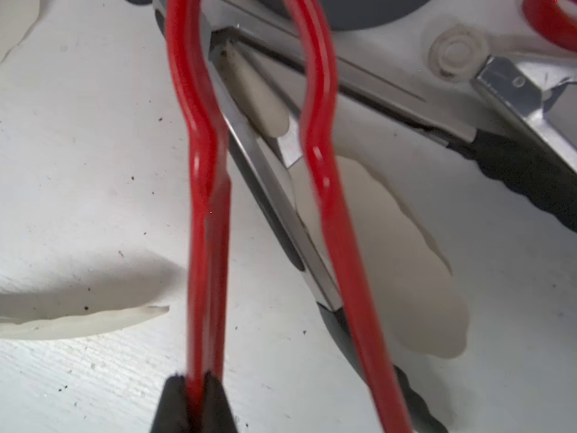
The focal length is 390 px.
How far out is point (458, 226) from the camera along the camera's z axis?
0.225 m

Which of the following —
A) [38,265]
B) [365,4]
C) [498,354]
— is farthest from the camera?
[498,354]

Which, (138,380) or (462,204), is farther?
(462,204)

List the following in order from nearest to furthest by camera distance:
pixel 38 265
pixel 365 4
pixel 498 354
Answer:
pixel 38 265 → pixel 365 4 → pixel 498 354

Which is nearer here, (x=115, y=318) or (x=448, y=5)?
(x=115, y=318)

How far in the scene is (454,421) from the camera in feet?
0.751

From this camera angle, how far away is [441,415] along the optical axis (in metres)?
0.228

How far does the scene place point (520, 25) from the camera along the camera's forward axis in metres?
0.228

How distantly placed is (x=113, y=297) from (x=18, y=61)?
0.130 m

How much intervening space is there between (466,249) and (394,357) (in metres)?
0.062

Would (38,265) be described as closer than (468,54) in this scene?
Yes

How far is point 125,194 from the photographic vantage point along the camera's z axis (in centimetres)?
19.2

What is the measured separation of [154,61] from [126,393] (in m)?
0.163

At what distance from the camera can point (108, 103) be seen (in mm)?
188

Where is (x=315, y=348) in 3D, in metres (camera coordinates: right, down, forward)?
(0.010, 0.061, 0.215)

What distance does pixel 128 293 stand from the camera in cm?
19.5

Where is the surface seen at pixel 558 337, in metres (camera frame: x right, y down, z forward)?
(0.125, 0.053, 0.237)

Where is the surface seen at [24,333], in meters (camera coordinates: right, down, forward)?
(-0.133, 0.056, 0.177)

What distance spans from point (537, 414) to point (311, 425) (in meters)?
0.109

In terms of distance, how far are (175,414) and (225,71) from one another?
0.127 meters

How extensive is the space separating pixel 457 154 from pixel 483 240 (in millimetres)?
42

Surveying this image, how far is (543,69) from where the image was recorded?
8.23 inches

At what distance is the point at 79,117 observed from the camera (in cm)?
18.6
